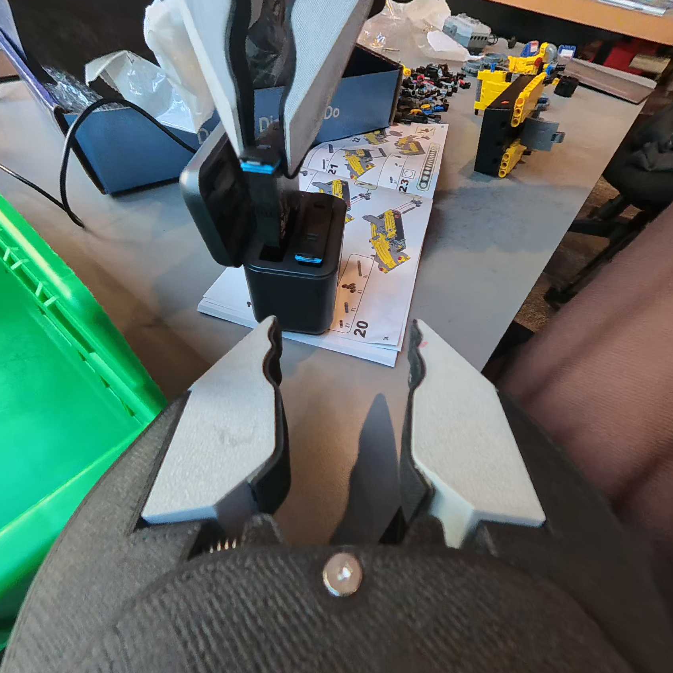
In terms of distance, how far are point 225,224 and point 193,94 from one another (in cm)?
12.8

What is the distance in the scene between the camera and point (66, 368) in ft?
0.568

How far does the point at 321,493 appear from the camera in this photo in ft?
0.476

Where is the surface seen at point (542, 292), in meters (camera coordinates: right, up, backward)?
(0.829, 0.175, -1.264)

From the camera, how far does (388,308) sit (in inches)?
8.45

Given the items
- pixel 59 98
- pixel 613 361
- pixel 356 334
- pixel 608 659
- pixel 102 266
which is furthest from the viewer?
pixel 59 98

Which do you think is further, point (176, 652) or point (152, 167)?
point (152, 167)

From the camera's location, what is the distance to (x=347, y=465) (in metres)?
0.154

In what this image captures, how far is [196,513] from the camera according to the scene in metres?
0.061

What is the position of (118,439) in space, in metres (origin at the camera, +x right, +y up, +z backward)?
(-0.103, -0.049, -0.153)

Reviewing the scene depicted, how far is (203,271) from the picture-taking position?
0.227 meters

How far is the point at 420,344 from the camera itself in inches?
4.41

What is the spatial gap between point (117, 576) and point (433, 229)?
0.945ft

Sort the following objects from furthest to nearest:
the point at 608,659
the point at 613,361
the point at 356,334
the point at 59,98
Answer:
the point at 59,98
the point at 356,334
the point at 613,361
the point at 608,659

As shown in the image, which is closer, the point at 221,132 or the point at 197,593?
the point at 197,593

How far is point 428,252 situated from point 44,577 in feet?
0.860

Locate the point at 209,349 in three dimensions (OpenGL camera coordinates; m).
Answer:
(-0.073, -0.008, -0.189)

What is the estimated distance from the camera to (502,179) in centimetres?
34.2

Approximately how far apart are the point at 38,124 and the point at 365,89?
12.75 inches

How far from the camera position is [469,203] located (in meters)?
0.308

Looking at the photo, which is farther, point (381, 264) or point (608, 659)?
point (381, 264)

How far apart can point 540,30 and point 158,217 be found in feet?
3.104

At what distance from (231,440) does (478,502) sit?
56 millimetres
